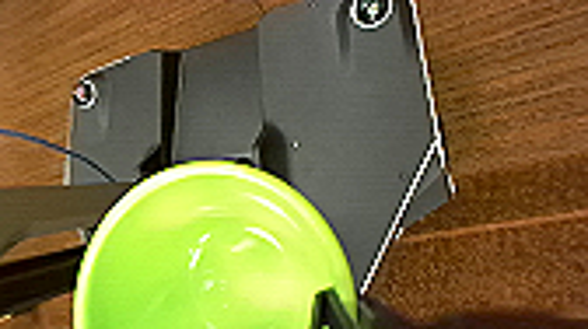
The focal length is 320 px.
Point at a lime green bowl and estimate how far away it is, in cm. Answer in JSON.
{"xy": [215, 253], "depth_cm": 16.2}
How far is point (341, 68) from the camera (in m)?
0.440
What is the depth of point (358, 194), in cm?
40.2
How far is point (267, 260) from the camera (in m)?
0.159
